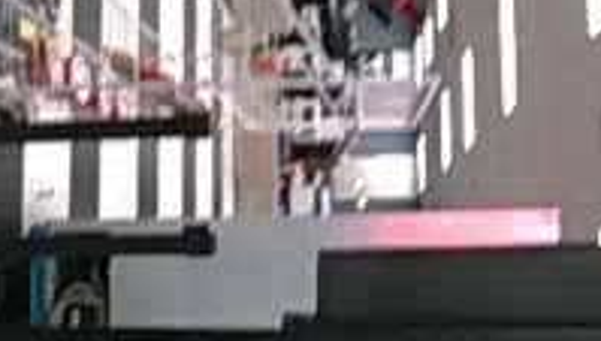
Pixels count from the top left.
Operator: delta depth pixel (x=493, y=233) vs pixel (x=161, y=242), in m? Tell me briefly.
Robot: 0.49 meters, approximately.
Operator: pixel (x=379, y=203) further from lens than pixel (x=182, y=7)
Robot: yes
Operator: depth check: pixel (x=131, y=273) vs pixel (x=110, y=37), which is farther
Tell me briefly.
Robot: Farther: pixel (x=110, y=37)
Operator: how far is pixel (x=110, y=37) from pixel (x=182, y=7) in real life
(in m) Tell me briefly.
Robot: 1.70 meters or so.
